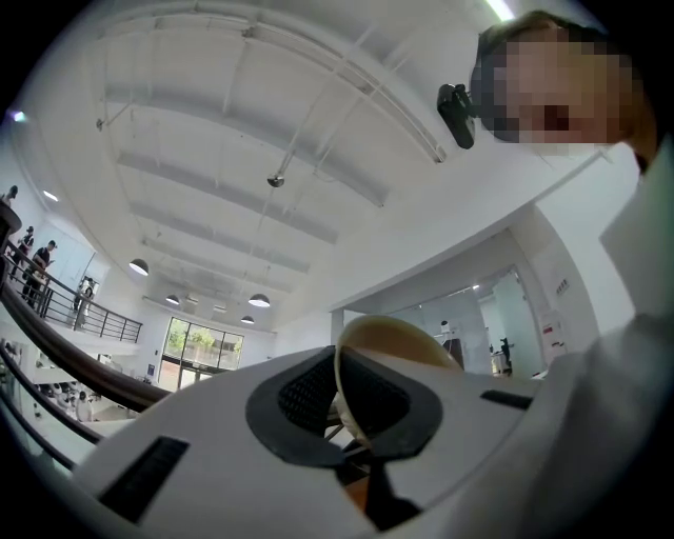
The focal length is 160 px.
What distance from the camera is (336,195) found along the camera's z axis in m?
2.849

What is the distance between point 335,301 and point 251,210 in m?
2.602

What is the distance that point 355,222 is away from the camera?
11.194 feet

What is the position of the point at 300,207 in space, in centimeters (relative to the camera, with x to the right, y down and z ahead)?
(-74.2, -127.9, 316.0)

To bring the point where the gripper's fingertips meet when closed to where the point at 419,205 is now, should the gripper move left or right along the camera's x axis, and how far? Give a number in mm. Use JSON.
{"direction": "right", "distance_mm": 1182}

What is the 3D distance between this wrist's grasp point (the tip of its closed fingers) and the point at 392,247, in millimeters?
2363

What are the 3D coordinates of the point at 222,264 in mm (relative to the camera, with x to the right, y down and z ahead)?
(-3839, -143, 4728)

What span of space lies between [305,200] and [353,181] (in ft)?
3.387

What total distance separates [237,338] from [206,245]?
4317mm

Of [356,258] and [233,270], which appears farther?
[233,270]

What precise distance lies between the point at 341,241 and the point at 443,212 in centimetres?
237.8

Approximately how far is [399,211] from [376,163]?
852mm

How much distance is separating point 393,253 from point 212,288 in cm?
686.1

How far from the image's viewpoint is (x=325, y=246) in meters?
4.129

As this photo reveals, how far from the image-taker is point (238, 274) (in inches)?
197.23

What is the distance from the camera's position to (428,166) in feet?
6.783

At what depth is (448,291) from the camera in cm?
316.2

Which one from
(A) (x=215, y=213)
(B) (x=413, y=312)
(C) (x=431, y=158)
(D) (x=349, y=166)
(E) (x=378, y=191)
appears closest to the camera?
(C) (x=431, y=158)

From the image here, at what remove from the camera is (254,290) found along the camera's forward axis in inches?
225.84

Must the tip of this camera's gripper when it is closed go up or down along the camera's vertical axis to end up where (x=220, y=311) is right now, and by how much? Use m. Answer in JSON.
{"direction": "down", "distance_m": 1.655}

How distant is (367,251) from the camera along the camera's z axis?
279.4 centimetres

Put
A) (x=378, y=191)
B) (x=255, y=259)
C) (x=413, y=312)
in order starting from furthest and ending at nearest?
(x=255, y=259)
(x=413, y=312)
(x=378, y=191)

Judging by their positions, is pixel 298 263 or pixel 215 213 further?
pixel 298 263

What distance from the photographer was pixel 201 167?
7.182 ft

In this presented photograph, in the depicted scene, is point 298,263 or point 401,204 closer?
point 401,204

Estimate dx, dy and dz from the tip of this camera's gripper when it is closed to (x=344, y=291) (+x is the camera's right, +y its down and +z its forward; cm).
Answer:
(15.9, 37.3, 292.1)

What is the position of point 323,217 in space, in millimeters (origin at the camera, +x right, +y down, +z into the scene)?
(-272, -1134, 3385)
